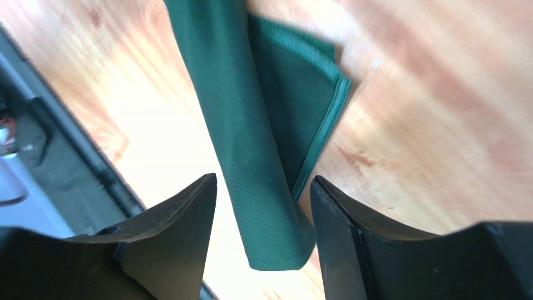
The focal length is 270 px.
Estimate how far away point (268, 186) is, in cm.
16.8
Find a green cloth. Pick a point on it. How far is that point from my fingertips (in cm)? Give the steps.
Where the fingertips would meet: at (262, 180), depth ≈ 14.9 cm
Green cloth: at (271, 83), depth ≈ 18.5 cm
Ahead = object depth − fingertip depth = 18.5 − 14.9 = 3.6 cm
Right of the fingertips ≈ 0.6 cm
Down from the fingertips ≈ -6.2 cm
Straight-line distance = √(ahead² + right² + down²) = √(3.6² + 0.6² + (-6.2)²) = 7.2 cm
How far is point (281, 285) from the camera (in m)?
0.230
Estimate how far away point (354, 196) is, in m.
0.180
